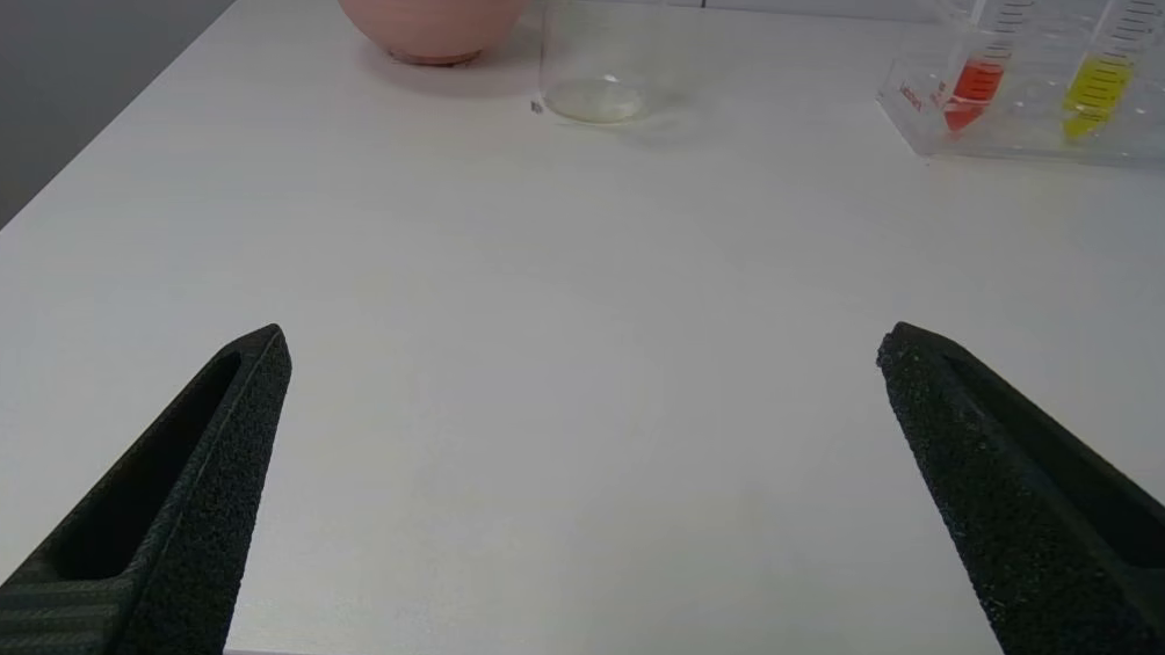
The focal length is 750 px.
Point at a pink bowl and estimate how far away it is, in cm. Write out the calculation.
Location: (431, 4)
Endpoints: (344, 12), (523, 12)
Size in the image = 523 - 344 = 179 px
Real size: about 11.8 cm
Distance from the camera = focal length * real size / size in the image = 750 * 11.8 / 179 = 49.4 cm
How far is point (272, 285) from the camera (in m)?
0.34
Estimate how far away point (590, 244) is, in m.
0.37
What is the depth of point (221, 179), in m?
0.40
